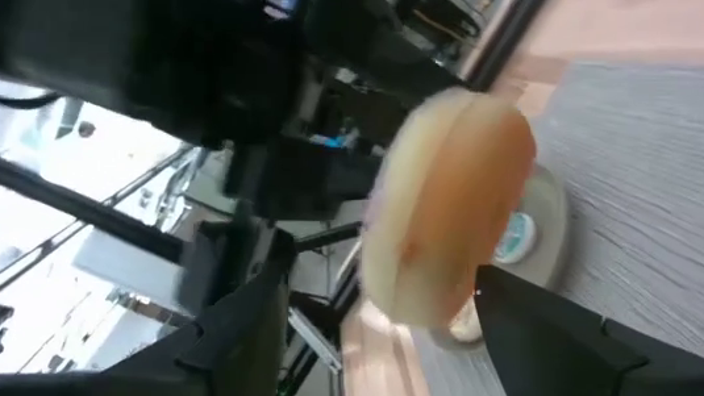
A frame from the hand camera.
### Camera-to-point <557, 40> range?
0.533 meters

### Can you estimate how far point <607, 257> is from point <680, 100>?
0.129 meters

### I'm trying to tell which is farther from the camera, point <11, 3> or point <473, 332>.
Point <473, 332>

### need distance point <557, 40> to point <254, 149>
0.510 meters

### Which is closer to where the photo was taken from, point <254, 149> or point <607, 257>?
Point <254, 149>

### Nearer to camera: point <438, 187>, or point <680, 100>?
Point <438, 187>

